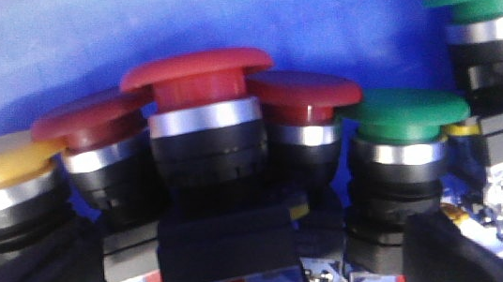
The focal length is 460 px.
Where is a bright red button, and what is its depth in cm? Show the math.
Position in the image: (96, 121)
Endpoints: (37, 140), (148, 103)
Size in pixels = √((148 − 37)² + (140 − 103)²) = 117 px
Real size ≈ 3.2 cm
Distance from the camera = focal length × real size / size in pixels = 460 × 3.2 / 117 = 12.6 cm
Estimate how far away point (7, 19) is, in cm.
15.1
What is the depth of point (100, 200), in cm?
13.3
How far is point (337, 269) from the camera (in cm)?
14.0
